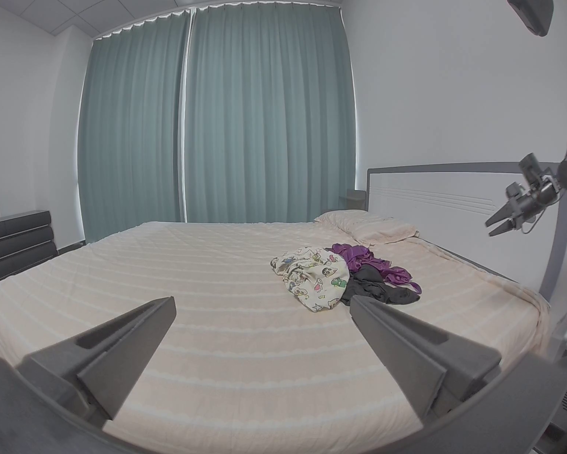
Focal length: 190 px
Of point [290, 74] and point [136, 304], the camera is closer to point [136, 304].
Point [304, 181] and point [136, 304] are 172 cm apart.
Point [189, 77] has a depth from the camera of 148 cm.
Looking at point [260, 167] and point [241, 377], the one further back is point [260, 167].
